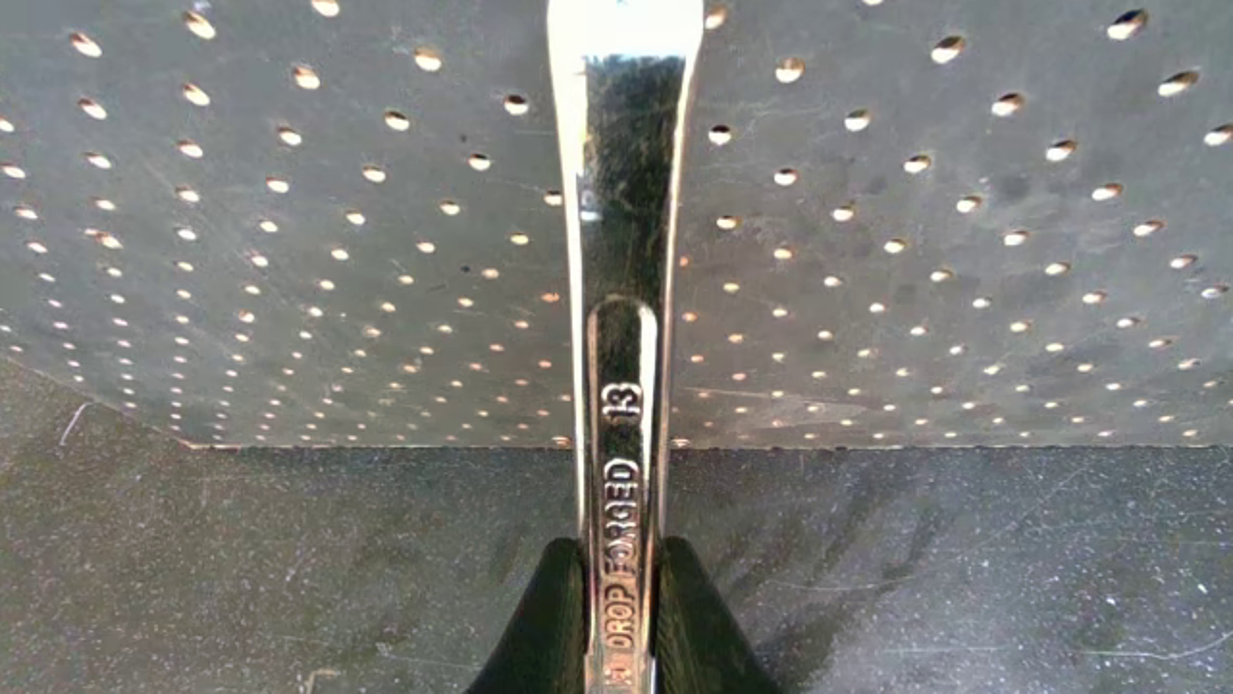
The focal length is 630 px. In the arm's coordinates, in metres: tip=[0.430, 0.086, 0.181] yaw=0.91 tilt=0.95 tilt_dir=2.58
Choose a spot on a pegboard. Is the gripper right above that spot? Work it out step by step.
Pegboard: at (964, 230)
Going straight down, the gripper lands at: (688, 637)
Offset right in the picture ≈ 0.076 m
Offset up in the picture ≈ 0.080 m
Picture right, in the arm's axes = (cos(yaw), sin(yaw)) = (cos(0.91), sin(0.91)) = (0.614, 0.790)
Picture up, in the arm's axes = (-sin(yaw), cos(yaw)) = (-0.790, 0.614)
Move = offset right × picture right + offset up × picture up = 0.076 × (0.614, 0.790) + 0.080 × (-0.790, 0.614) = (-0.017, 0.109) m
New position = tip + move = (0.430, 0.086) + (-0.017, 0.109) = (0.413, 0.195) m
Distance to move = √((-0.017)² + 0.109²) = 0.110 m
Lined up (within 0.02 m)? 0.110 ≥ 0.02, so no
